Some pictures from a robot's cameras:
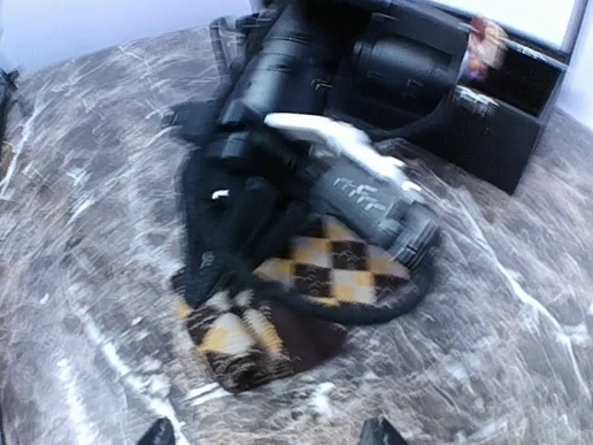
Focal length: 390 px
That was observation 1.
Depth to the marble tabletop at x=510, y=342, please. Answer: 21.3 cm.
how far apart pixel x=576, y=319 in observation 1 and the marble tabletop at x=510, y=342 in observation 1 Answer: 6.6 cm.
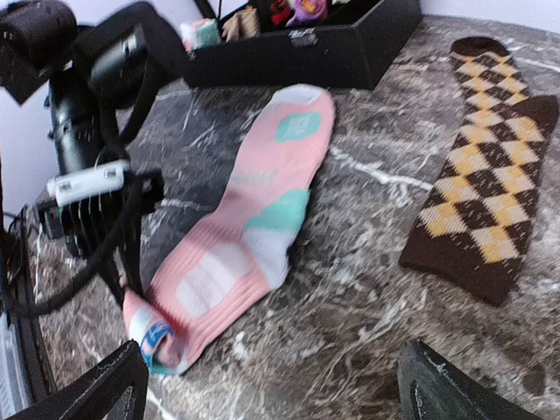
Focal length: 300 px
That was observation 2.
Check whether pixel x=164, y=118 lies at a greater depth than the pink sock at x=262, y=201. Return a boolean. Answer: True
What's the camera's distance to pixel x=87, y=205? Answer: 12.1 cm.
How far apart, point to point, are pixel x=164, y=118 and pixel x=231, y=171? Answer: 24.6 cm.
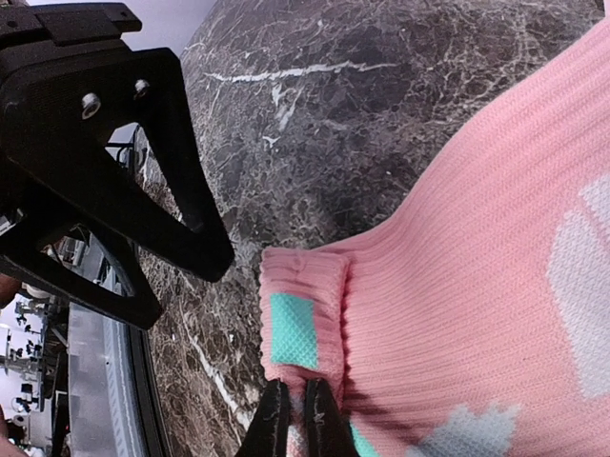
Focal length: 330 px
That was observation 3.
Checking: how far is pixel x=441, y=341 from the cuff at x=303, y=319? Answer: 4.1 cm.
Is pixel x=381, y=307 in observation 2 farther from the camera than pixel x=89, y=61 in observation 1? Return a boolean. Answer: False
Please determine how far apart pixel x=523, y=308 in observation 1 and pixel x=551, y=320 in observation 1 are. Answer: 2.3 cm.
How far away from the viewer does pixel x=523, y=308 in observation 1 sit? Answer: 23.1 cm.
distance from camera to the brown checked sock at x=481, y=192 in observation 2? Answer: 16.8 cm.
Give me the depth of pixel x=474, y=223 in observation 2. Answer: 15.9 cm.
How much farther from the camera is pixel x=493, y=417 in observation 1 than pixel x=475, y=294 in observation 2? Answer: 4.1 cm.
